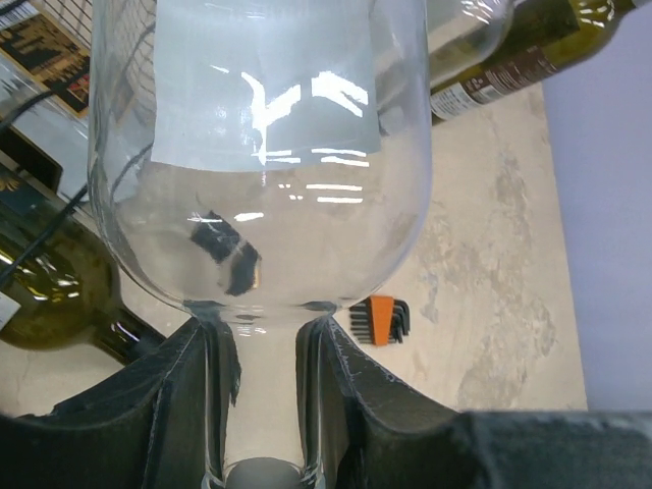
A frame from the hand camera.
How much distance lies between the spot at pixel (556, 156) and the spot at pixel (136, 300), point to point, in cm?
My estimate is 75.8 centimeters.
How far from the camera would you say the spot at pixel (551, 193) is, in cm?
The depth is 73.6 centimeters.
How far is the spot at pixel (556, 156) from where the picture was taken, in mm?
803 millimeters, roughly.
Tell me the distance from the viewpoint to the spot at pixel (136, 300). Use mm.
It's about 311 millimeters away.
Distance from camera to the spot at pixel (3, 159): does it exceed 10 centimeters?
Yes.
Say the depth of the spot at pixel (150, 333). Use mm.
Approximately 255 millimeters.
